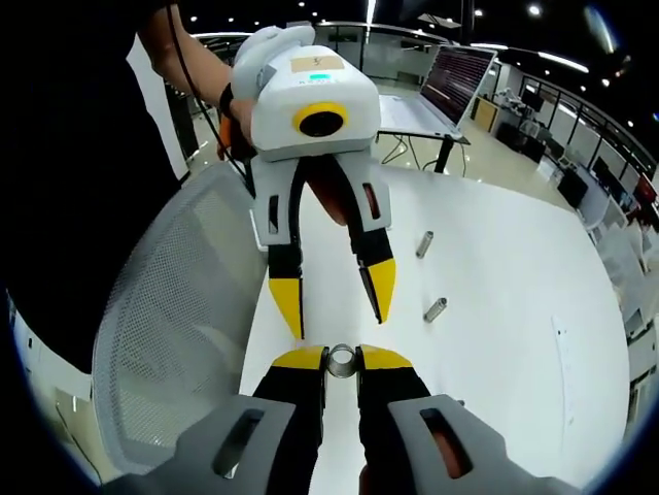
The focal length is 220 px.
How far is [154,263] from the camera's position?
20.4cm

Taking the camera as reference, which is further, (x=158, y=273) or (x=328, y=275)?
(x=328, y=275)

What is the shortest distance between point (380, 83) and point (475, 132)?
2.726 metres

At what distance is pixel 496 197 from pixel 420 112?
1.086 feet

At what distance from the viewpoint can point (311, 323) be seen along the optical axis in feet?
0.952

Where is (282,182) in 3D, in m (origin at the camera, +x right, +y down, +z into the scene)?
(-0.037, -0.047, 0.138)

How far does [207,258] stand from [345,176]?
0.241m

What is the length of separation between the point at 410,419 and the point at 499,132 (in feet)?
17.201

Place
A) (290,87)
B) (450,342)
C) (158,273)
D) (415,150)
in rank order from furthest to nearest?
(415,150) → (450,342) → (158,273) → (290,87)

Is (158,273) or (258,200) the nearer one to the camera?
(258,200)

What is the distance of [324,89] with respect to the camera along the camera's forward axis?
0.258ft

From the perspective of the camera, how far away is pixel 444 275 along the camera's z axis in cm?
34.2

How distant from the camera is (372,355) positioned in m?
0.096

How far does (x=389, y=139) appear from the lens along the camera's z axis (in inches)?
98.81

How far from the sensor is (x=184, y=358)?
0.215 metres

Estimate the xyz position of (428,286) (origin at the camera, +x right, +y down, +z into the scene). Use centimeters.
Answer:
(14.7, 5.5, 32.9)

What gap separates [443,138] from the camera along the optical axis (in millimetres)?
408
